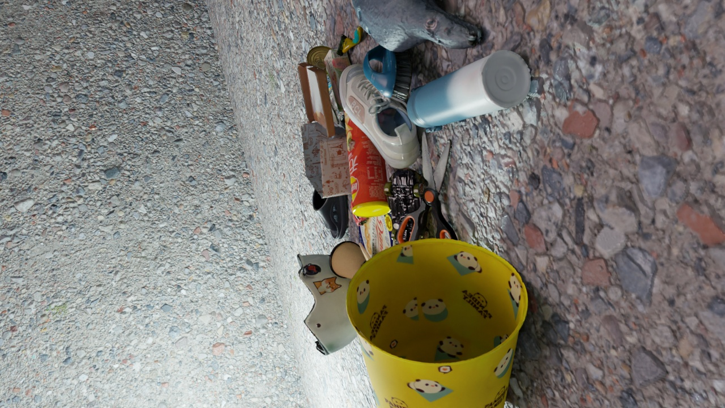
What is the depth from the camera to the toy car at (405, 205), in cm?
90.5
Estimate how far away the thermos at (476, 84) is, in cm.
67.0
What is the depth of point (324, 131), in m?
1.054
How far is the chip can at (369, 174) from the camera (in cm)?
96.2
